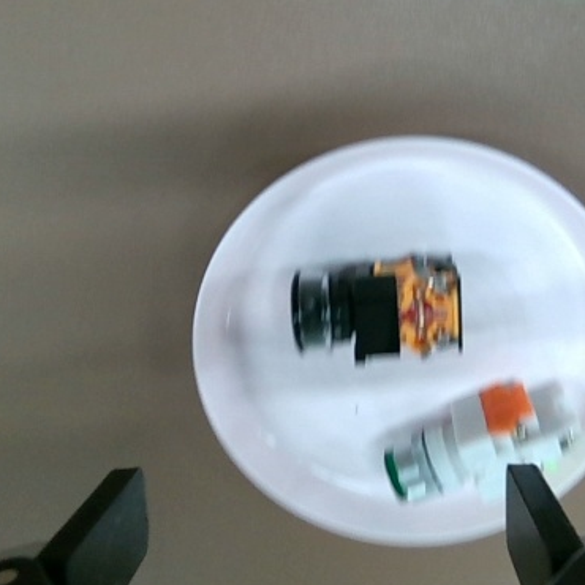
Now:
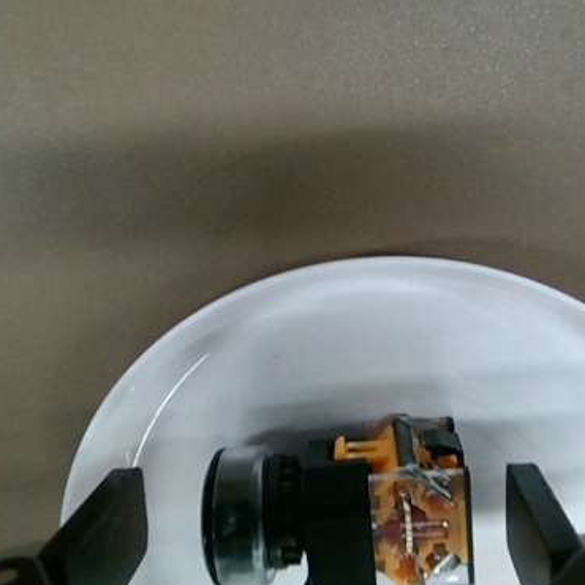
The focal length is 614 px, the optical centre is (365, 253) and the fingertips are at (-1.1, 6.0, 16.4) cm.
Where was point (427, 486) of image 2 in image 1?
[434, 285]
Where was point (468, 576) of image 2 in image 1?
[459, 344]
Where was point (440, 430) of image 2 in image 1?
[442, 261]
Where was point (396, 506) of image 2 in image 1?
[413, 300]
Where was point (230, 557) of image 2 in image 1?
[309, 331]
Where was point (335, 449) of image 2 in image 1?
[374, 269]
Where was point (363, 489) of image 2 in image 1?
[393, 290]
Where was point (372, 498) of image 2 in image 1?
[398, 295]
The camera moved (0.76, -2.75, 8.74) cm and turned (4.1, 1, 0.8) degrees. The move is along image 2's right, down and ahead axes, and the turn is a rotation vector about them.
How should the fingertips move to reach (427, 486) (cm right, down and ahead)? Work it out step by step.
Same point in image 1: (434, 285)
Lens distortion: small
With the camera's turn undone = (434, 285) rotated by (-4.1, -1, -0.8) degrees = (424, 328)
Parallax in y = 328 - 486 = -158 px
Pixels from centre = 328 - 253 = 75 px
Depth = (focal length * move down - pixels from centre * move ahead) / parallax = (614 * (-2.75) - 75 * 8.74) / (-158) = (-1688.5 - 655.5) / (-158) = -2344 / (-158) = 14.8 cm
Right of the camera = (x - centre x) * depth / focal length = (427 - 365) * 14.8 / 614 = 1.5 cm
Down from the camera = (y - centre y) * depth / focal length = (486 - 253) * 14.8 / 614 = 5.6 cm
Offset = (right, down, depth) - fingertips = (1.5, 5.6, 14.8) - (-1.1, 6.0, 16.4) = (2.6, -0.4, -1.6) cm
Between the fingers? maybe
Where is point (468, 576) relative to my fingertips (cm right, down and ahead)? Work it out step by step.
Same point in image 1: (459, 344)
Lens distortion: small
With the camera's turn undone = (459, 344) rotated by (-4.1, -1, -0.8) degrees = (451, 388)
Parallax in y = 388 - 576 = -188 px
Pixels from centre = 388 - 253 = 135 px
Depth = (focal length * move down - pixels from centre * move ahead) / parallax = (614 * (-2.75) - 135 * 8.74) / (-188) = (-1688.5 - 1179.9) / (-188) = -2868.4 / (-188) = 15.3 cm
Right of the camera = (x - centre x) * depth / focal length = (468 - 365) * 15.3 / 614 = 2.6 cm
Down from the camera = (y - centre y) * depth / focal length = (576 - 253) * 15.3 / 614 = 8.0 cm
Offset = (right, down, depth) - fingertips = (2.6, 8.0, 15.3) - (-1.1, 6.0, 16.4) = (3.7, 2.0, -1.1) cm
Between the fingers? no
